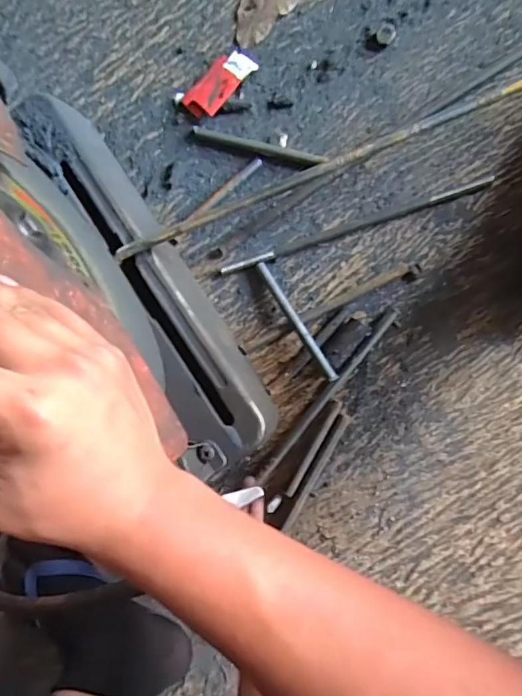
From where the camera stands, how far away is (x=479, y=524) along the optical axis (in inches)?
21.02

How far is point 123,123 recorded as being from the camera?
1.958 feet

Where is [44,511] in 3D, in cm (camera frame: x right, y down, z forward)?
(-8.6, 6.5, 20.1)

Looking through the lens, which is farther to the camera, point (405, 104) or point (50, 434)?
point (405, 104)

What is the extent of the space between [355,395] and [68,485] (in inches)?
15.59

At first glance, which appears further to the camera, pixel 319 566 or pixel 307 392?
pixel 307 392

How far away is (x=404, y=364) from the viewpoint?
544mm

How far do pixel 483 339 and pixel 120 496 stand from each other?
1.426ft

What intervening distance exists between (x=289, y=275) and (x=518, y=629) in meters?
0.446

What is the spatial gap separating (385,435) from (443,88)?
0.375 metres

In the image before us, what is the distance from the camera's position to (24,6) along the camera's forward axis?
2.015 ft

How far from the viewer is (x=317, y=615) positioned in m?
0.199

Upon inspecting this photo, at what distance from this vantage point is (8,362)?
7.77 inches

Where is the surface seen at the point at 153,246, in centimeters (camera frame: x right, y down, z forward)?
(-11.0, -10.4, 51.6)

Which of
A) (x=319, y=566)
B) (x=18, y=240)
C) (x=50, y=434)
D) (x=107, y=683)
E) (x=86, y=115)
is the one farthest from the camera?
(x=86, y=115)

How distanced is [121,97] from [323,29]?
0.243 m

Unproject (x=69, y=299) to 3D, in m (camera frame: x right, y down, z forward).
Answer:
(-0.116, -0.029, 0.305)

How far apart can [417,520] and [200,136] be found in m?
0.491

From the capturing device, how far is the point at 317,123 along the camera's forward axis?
0.559 metres

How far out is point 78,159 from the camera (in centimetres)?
53.1

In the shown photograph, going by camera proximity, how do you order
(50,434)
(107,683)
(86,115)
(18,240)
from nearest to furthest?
(50,434) < (18,240) < (107,683) < (86,115)

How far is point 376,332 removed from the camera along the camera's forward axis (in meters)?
0.538

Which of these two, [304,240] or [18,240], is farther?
[304,240]
